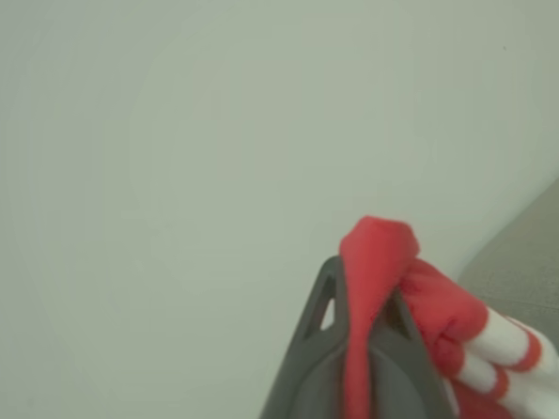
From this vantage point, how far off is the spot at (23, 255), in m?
It's 0.472 m away.
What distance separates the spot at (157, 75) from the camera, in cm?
51.3 cm.
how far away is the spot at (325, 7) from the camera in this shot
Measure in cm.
Somewhere near 59.2 cm.
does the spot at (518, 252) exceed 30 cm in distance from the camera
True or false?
True
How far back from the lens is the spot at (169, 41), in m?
0.516 m or so.
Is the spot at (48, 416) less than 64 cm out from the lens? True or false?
True
